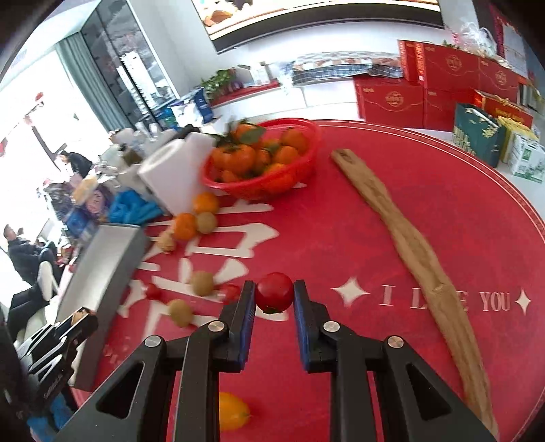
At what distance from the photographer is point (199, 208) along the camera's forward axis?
254 millimetres

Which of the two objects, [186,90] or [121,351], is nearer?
[121,351]

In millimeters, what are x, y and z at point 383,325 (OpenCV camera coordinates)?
(81, 69, 131)

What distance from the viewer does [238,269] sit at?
0.674ft

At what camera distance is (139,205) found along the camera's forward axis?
31.3cm

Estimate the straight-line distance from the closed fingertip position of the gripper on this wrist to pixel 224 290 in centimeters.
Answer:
6.5

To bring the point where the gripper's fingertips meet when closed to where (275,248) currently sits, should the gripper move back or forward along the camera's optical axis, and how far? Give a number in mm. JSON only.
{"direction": "forward", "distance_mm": 78}

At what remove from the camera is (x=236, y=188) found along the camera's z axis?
21.3 centimetres

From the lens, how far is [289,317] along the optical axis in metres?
0.160

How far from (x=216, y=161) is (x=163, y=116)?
6.479ft

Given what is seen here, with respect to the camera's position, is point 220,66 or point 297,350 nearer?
point 297,350

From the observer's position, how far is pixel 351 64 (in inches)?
36.89

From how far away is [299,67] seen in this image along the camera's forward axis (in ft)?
3.480

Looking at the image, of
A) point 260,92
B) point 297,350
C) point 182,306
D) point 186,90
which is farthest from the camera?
point 186,90

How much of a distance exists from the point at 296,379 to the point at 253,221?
17.2 centimetres

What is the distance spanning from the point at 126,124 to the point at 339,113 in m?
2.085

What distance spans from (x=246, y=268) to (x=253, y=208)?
8.2 cm

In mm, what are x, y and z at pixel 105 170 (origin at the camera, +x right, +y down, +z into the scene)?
(-318, -117, 287)

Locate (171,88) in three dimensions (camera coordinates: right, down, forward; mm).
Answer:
(-973, -1358, 1451)

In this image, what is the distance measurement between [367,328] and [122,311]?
293mm

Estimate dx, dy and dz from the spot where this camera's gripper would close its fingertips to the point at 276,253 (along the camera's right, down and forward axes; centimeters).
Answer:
(0.0, -1.6, 7.4)

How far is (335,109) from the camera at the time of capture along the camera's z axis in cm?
123.6

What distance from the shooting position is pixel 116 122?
152.6 cm

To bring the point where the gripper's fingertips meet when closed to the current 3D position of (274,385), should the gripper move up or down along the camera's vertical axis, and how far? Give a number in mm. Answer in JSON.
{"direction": "down", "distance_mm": 78}

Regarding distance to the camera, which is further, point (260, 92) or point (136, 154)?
point (260, 92)

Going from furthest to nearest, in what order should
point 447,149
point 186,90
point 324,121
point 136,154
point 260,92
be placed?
1. point 186,90
2. point 260,92
3. point 324,121
4. point 136,154
5. point 447,149

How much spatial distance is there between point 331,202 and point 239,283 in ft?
0.421
